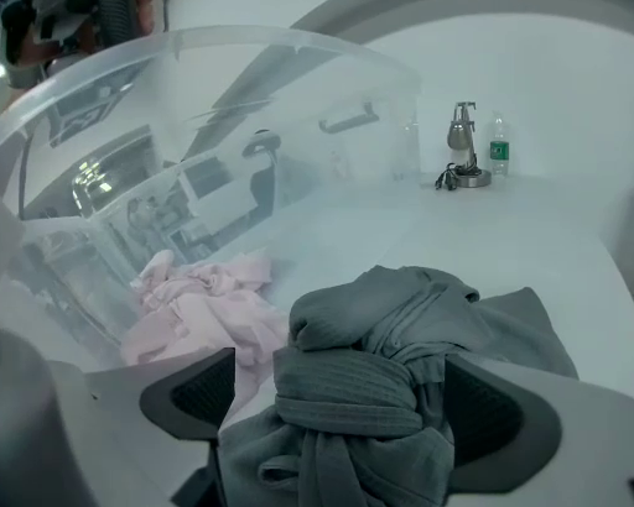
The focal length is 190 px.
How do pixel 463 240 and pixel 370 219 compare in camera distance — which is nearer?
pixel 463 240

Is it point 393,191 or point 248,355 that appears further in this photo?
point 393,191

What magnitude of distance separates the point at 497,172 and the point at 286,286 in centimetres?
72.0

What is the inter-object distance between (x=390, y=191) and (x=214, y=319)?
1.985 ft

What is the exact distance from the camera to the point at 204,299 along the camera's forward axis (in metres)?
0.210

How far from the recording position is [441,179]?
488mm

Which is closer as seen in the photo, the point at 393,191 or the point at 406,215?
the point at 406,215

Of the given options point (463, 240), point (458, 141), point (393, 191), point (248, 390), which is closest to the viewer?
point (248, 390)

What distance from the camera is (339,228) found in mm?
464

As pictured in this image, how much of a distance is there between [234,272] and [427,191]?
55.2 centimetres

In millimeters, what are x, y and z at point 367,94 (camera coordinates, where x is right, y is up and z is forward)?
(104, 362, 347)

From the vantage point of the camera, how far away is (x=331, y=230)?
18.31 inches

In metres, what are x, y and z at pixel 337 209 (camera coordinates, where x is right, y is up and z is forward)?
(0.062, 0.137, 0.575)

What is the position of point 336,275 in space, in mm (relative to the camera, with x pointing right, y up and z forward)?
(32, -37, 316)

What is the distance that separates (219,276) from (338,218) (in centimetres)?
34.3

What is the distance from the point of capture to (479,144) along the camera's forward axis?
0.462m

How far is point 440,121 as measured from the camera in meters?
0.515

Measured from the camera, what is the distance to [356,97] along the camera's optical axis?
1.209ft

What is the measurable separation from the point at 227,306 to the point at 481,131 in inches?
33.13

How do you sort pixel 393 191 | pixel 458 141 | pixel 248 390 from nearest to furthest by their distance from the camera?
pixel 248 390 < pixel 458 141 < pixel 393 191

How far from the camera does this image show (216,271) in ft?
0.993

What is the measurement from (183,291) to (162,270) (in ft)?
0.241

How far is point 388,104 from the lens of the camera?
338 millimetres
